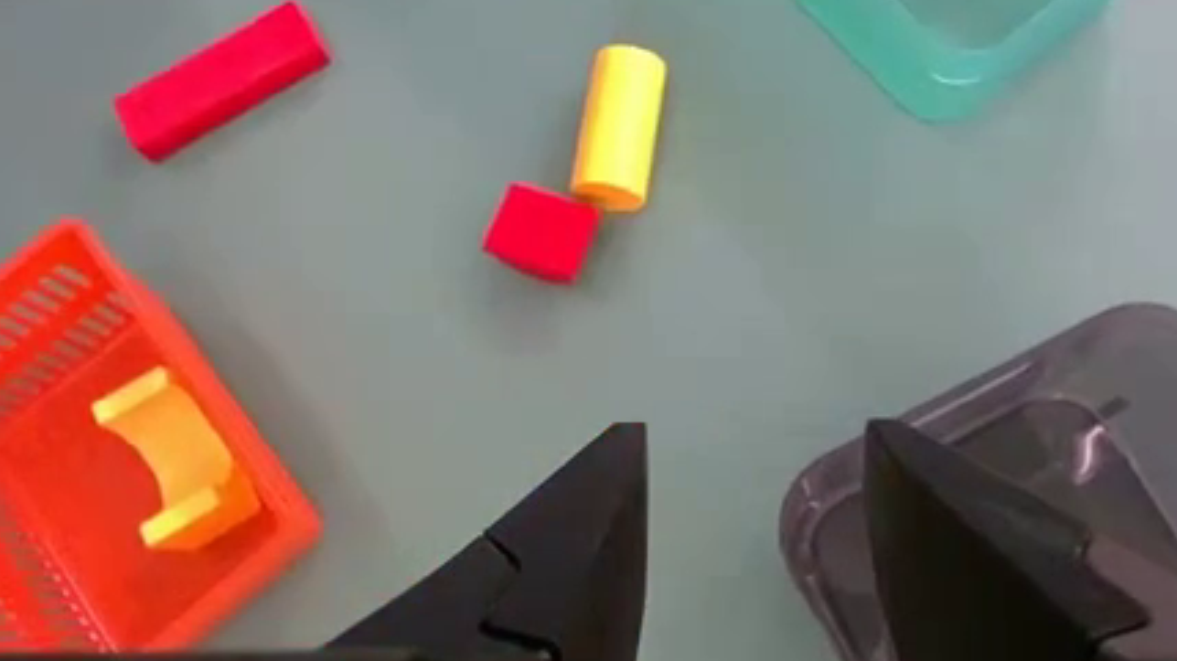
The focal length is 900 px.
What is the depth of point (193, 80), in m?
0.39
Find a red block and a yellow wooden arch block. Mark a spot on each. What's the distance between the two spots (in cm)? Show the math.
Red block: at (253, 61), depth ≈ 38.8 cm
Yellow wooden arch block: at (152, 410), depth ≈ 33.2 cm
Difference across the image ≈ 14.7 cm
Depth difference = 38.8 − 33.2 = 5.6 cm
Straight-line distance = √(difference across the image² + depth difference²) = √(14.7² + 5.6²) = 15.7 cm
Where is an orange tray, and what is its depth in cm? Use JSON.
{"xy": [4, 497], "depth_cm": 34.8}
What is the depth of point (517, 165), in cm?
37.7
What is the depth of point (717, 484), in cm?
33.3
